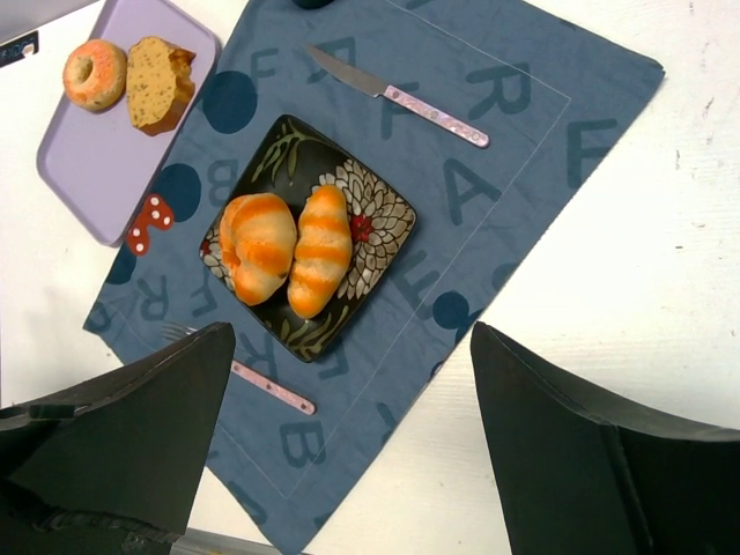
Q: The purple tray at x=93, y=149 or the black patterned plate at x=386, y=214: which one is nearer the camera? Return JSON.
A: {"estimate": "black patterned plate"}
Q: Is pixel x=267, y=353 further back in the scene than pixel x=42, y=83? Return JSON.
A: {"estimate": false}
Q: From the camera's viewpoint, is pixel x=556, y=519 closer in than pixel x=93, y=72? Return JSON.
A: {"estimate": true}
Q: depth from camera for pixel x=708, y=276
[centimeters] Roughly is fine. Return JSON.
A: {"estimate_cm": 34}
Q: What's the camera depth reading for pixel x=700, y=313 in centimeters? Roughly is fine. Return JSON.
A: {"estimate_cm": 34}
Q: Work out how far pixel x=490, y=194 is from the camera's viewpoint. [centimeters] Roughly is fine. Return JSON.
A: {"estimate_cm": 40}
